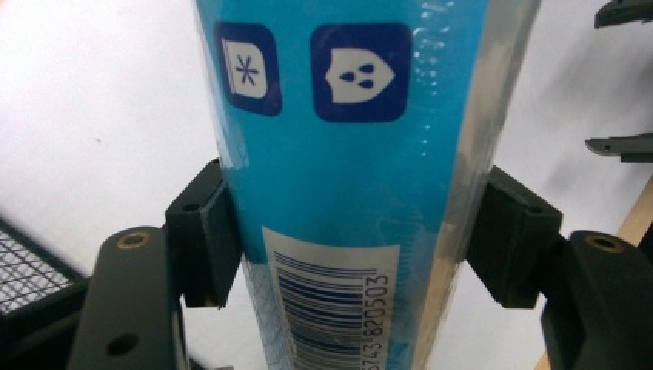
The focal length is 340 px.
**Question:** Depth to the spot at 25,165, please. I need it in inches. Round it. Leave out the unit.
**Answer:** 10

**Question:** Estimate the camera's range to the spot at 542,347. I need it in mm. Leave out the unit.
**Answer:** 249

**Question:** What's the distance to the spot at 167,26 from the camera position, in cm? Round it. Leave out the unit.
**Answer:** 26

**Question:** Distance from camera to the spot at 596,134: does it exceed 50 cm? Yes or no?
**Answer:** No

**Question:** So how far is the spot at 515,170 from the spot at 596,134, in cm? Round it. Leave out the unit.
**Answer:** 7

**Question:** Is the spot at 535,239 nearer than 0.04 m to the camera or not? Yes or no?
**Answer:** No

